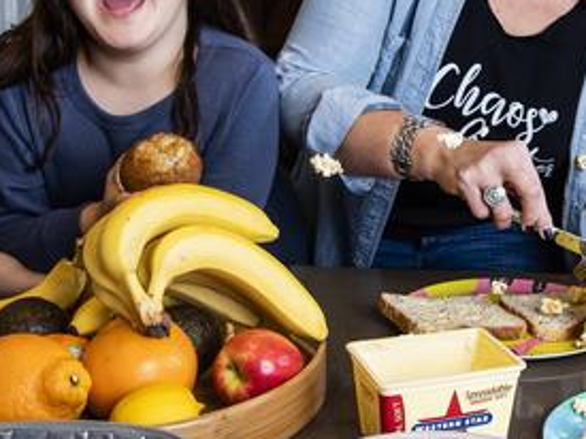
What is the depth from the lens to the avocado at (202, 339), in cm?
131.6
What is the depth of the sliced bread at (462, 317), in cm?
156.5
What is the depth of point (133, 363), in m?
1.189
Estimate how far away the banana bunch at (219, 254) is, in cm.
127.6
